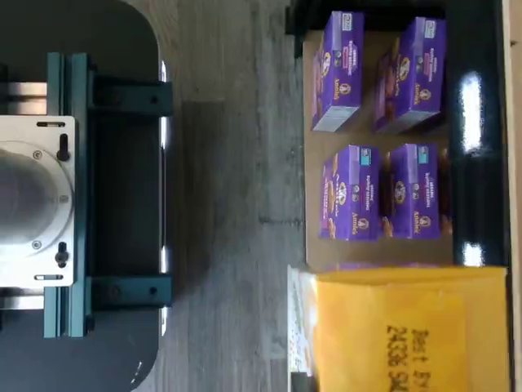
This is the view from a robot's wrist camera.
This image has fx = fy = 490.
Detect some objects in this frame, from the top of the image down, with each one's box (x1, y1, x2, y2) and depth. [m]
1. black shelf: [286, 0, 511, 267], 0.292 m
2. purple snack box: [312, 11, 364, 131], 0.719 m
3. purple snack box: [375, 17, 446, 133], 0.737 m
4. cardboard tray: [303, 32, 452, 271], 0.919 m
5. purple snack box: [390, 144, 440, 239], 0.723 m
6. purple snack box: [320, 145, 380, 241], 0.717 m

